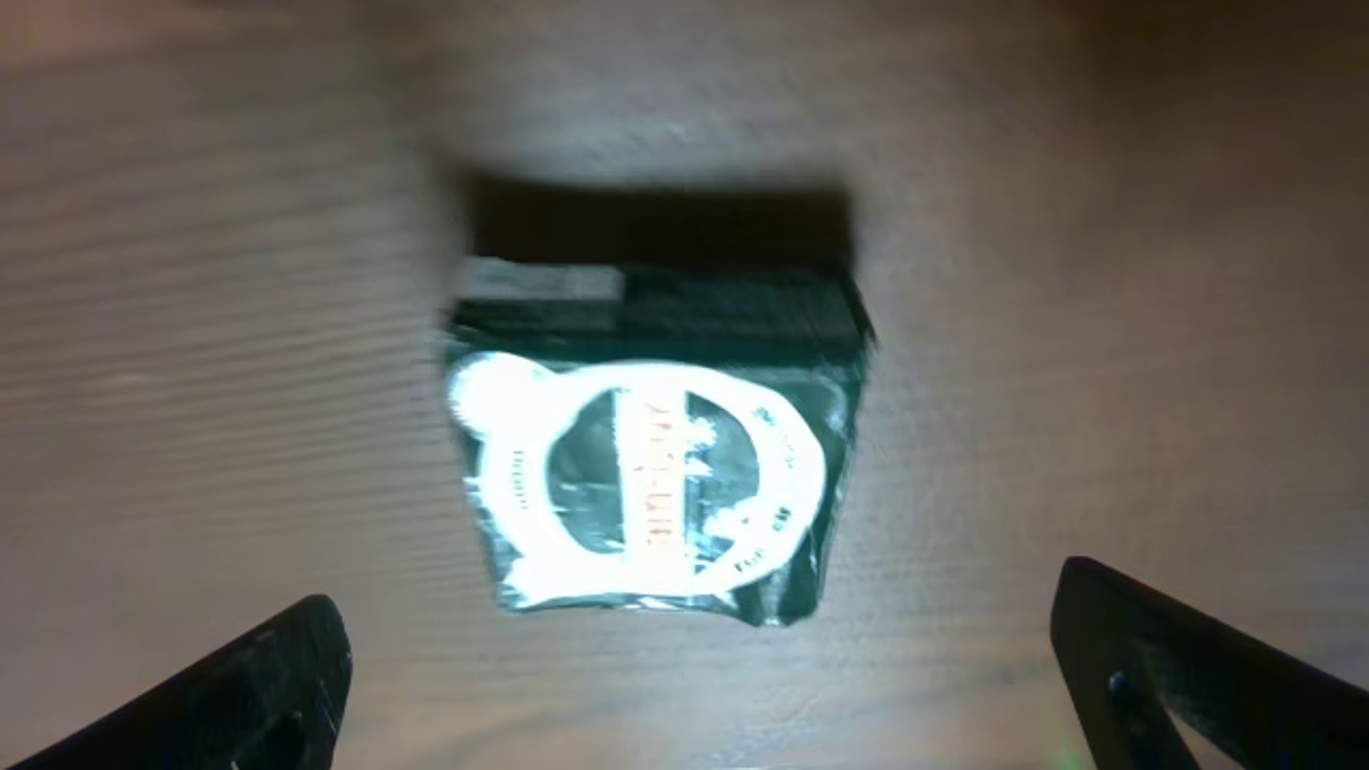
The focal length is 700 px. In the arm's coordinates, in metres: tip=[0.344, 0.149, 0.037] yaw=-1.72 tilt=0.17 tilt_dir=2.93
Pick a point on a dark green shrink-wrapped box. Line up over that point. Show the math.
Dark green shrink-wrapped box: at (653, 386)
Where the gripper would land: (679, 531)
Error right in the picture ≈ -0.004 m
Error up in the picture ≈ 0.027 m
Picture right, in the arm's axes = (cos(yaw), sin(yaw)) = (cos(-1.72), sin(-1.72)) = (-0.149, -0.989)
Picture up, in the arm's axes = (-sin(yaw), cos(yaw)) = (0.989, -0.149)
Move = error right * picture right + error up * picture up = -0.004 * (-0.149, -0.989) + 0.027 * (0.989, -0.149) = (0.027, 0.000) m
Goal = tip + move = (0.344, 0.149) + (0.027, 0.000) = (0.371, 0.149) m
Distance to move = sqrt(0.027^2 + 0.000^2) = 0.027 m
Lined up before moving (within 0.02 m)? 0.027 >= 0.02, so no
